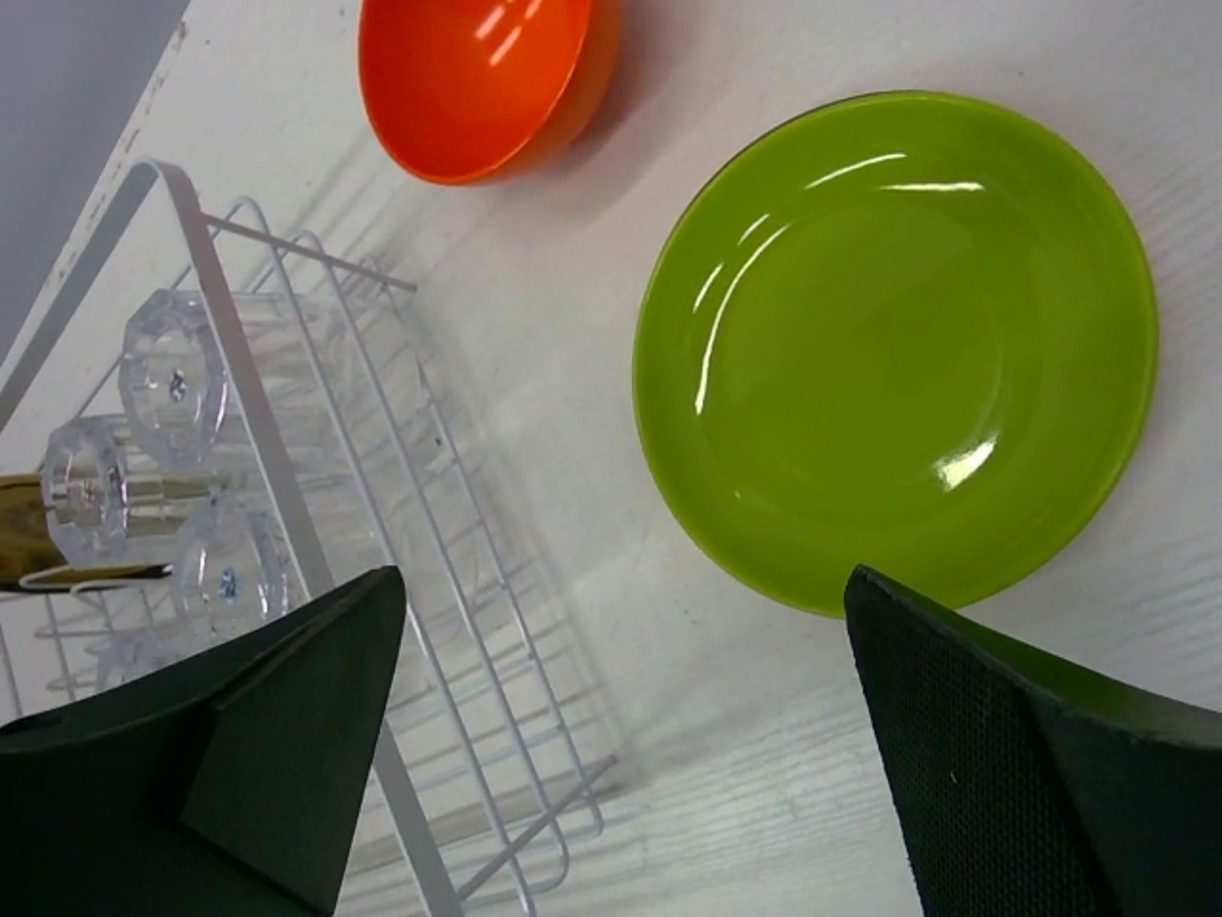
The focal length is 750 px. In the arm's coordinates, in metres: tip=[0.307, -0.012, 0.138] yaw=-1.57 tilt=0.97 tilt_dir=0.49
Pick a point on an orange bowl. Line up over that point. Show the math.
Orange bowl: at (478, 86)
Where the gripper would land: (821, 510)
Offset right in the image ≈ -0.135 m
Offset up in the image ≈ 0.161 m
Image right, in the arm's axes = (cos(yaw), sin(yaw)) = (cos(-1.57), sin(-1.57)) = (0.001, -1.000)
Image up, in the arm's axes = (-sin(yaw), cos(yaw)) = (1.000, 0.001)
Move = offset right · image right + offset up · image up = -0.135 · (0.001, -1.000) + 0.161 · (1.000, 0.001) = (0.161, 0.135) m
Target = tip + move = (0.307, -0.012) + (0.161, 0.135) = (0.468, 0.123) m
Distance to move = √(0.161² + 0.135²) = 0.210 m
Already lined up (within 0.02 m)? 0.210 ≥ 0.02, so no
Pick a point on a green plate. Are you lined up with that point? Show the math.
Green plate: at (898, 333)
Where the gripper would land: (821, 510)
Offset right in the image ≈ 0.022 m
Offset up in the image ≈ 0.055 m
Image right, in the arm's axes = (cos(yaw), sin(yaw)) = (cos(-1.57), sin(-1.57)) = (0.001, -1.000)
Image up, in the arm's axes = (-sin(yaw), cos(yaw)) = (1.000, 0.001)
Move = offset right · image right + offset up · image up = 0.022 · (0.001, -1.000) + 0.055 · (1.000, 0.001) = (0.055, -0.022) m
Target = tip + move = (0.307, -0.012) + (0.055, -0.022) = (0.362, -0.034) m
Distance to move = √(0.055² + (-0.022)²) = 0.059 m
Lined up (within 0.02 m)? 0.059 ≥ 0.02, so no
